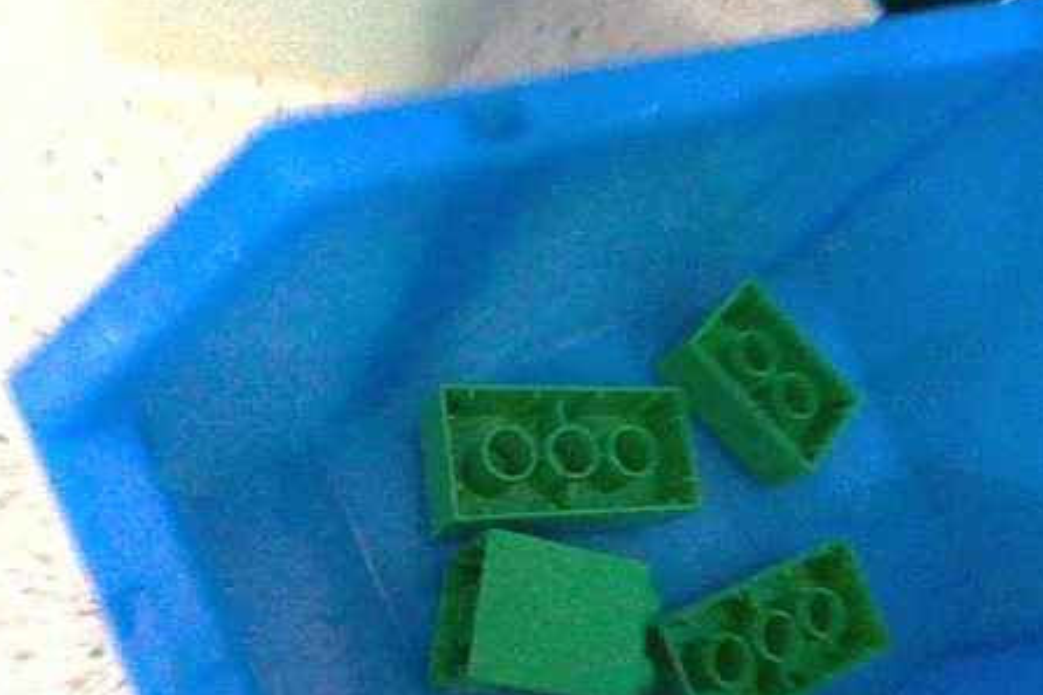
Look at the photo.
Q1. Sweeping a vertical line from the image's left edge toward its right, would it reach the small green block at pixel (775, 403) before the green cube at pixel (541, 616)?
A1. No

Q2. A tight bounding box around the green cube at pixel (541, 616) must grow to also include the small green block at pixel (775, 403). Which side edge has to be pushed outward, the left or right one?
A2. Right

